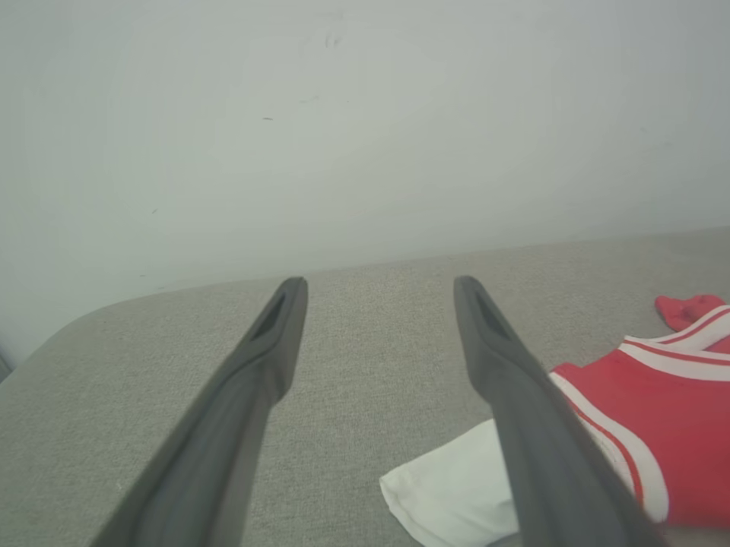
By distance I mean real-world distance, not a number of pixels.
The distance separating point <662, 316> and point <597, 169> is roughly 389 mm.
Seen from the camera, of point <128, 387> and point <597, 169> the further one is point <597, 169>.
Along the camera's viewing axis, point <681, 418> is 182 mm out.
